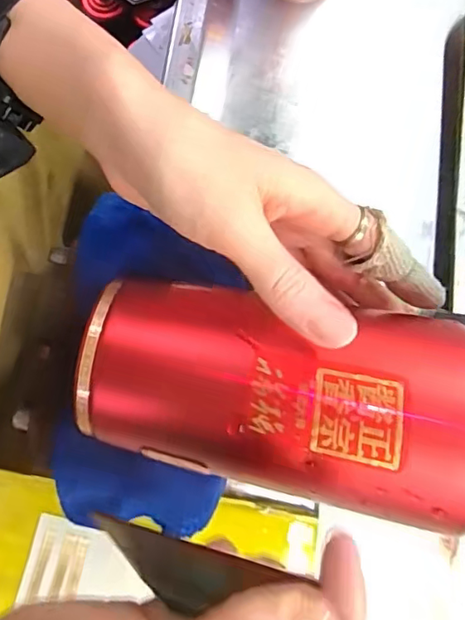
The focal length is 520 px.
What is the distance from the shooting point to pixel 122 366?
0.25 m

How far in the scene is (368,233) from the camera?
23.8cm

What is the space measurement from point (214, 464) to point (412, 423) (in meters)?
0.08

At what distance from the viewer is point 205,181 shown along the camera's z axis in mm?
190

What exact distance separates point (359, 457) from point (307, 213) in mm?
94

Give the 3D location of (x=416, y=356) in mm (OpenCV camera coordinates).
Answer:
(75, 14, 243)

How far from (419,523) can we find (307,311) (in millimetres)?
102

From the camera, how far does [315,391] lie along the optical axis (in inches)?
8.83

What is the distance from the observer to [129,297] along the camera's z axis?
25.6 centimetres

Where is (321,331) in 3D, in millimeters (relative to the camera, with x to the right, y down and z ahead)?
(31, 4, 209)

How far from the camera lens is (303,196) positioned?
21.6 cm

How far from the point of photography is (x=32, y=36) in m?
0.22

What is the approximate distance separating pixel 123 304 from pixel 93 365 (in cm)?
3.1

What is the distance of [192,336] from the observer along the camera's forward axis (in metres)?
0.25

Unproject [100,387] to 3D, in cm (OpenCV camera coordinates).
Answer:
(-6.3, 3.1, 25.3)

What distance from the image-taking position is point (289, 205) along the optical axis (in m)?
0.21

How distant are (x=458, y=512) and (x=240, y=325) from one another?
0.353 feet
